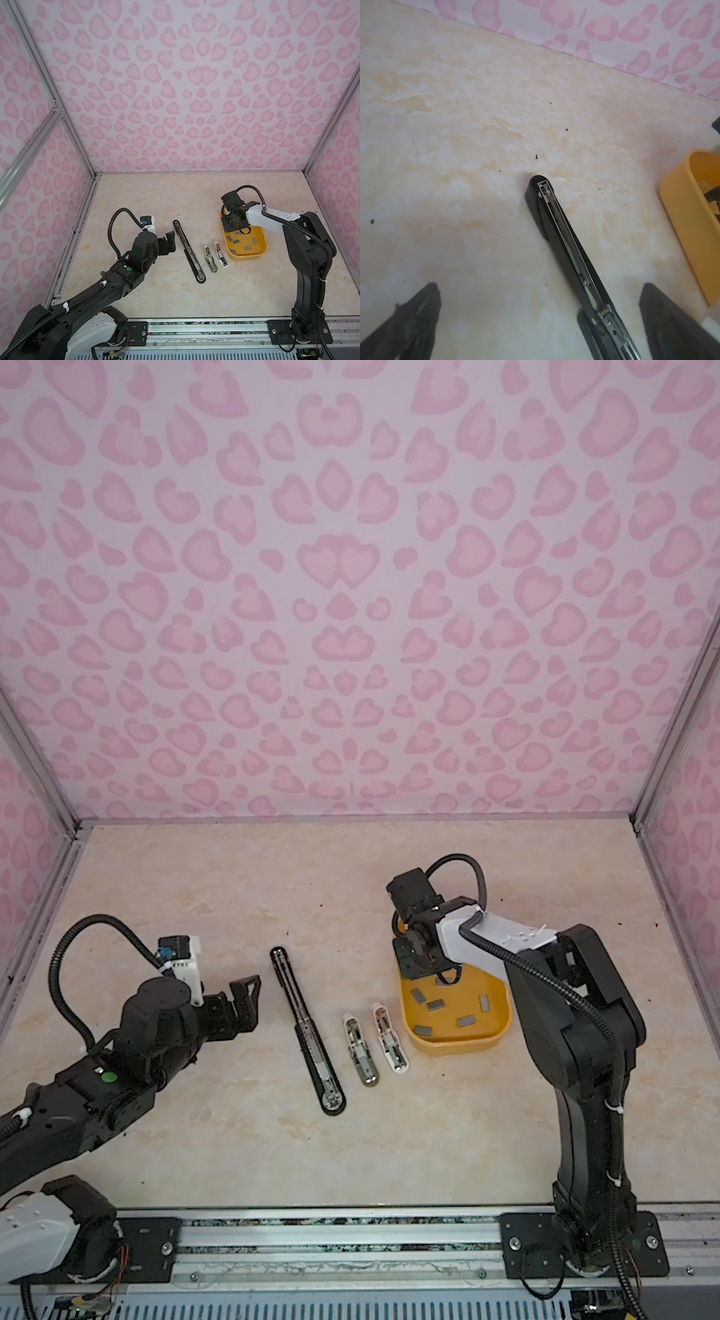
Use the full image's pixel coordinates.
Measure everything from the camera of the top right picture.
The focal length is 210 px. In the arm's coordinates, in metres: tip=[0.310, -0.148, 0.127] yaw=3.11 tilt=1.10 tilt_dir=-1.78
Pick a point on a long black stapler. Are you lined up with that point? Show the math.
Long black stapler: at (564, 235)
Where the gripper would land if lowered vertically: (492, 313)
Gap right in the picture ≈ 0.063 m
Gap up in the picture ≈ 0.064 m
Picture right, in the arm's axes = (cos(yaw), sin(yaw)) = (cos(3.11), sin(3.11)) = (-1.000, 0.032)
Picture up, in the arm's axes = (-sin(yaw), cos(yaw)) = (-0.032, -1.000)
Move = gap right × picture right + gap up × picture up = 0.063 × (-1.000, 0.032) + 0.064 × (-0.032, -1.000) = (-0.065, -0.062) m
Target = tip + move = (0.310, -0.148) + (-0.065, -0.062) = (0.245, -0.210) m
Distance to move = √((-0.065)² + (-0.062)²) = 0.090 m
Lined up (within 0.02 m)? 0.090 ≥ 0.02, so no
